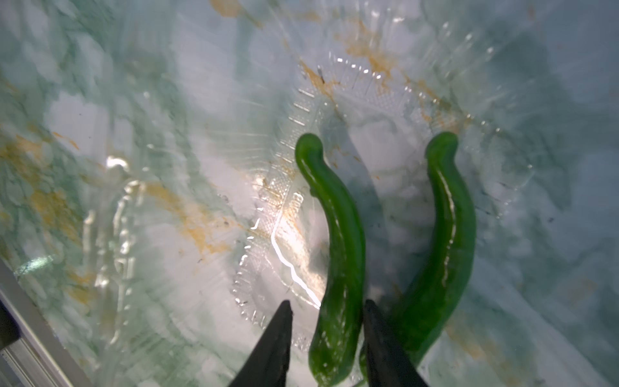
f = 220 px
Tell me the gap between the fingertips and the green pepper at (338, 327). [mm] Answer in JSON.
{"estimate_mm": 9}
